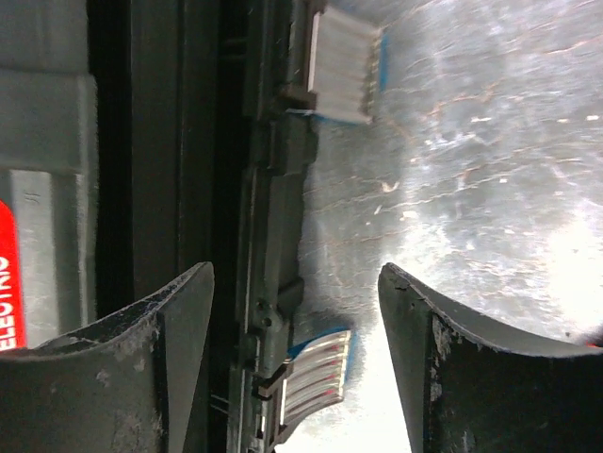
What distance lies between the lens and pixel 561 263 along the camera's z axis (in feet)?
0.740

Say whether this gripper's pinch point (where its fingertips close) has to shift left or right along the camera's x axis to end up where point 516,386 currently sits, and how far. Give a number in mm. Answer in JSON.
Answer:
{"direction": "right", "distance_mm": 37}

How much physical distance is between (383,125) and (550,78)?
10.2 cm

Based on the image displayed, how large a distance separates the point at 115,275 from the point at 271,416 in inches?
4.80

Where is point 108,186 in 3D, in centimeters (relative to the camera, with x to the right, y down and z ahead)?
(-8.8, -1.9, 16.8)

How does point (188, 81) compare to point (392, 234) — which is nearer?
point (188, 81)

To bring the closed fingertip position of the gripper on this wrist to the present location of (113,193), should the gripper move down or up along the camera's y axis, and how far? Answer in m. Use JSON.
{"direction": "up", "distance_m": 0.033}

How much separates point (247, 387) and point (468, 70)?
24.0 cm

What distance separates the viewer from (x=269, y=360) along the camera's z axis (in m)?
0.206

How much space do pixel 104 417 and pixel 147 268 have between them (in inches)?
4.46

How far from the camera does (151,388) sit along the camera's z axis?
88 mm

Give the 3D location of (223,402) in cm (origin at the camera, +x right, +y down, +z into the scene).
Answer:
(-4.7, 10.7, 22.5)

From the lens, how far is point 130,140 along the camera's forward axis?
16.1 cm

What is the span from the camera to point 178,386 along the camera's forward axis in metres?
0.108

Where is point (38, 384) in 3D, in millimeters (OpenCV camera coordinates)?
(-36, 21, 50)

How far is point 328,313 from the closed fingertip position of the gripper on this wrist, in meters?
0.171

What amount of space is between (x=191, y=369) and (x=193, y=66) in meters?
0.136

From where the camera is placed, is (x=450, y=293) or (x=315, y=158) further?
(x=315, y=158)

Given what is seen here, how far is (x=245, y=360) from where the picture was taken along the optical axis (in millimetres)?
212

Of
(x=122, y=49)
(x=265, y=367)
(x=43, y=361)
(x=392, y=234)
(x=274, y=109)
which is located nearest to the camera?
(x=43, y=361)

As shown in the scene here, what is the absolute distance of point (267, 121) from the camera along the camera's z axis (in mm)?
182

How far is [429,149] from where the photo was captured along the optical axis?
9.96 inches

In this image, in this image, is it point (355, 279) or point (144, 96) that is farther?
point (355, 279)

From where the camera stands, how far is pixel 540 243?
229mm

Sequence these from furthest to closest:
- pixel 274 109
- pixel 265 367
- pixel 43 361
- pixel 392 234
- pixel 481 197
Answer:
pixel 392 234 > pixel 481 197 > pixel 265 367 > pixel 274 109 > pixel 43 361

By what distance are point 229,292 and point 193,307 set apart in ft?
0.280

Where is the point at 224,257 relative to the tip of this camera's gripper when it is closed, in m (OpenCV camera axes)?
(-0.040, -0.001, 0.056)
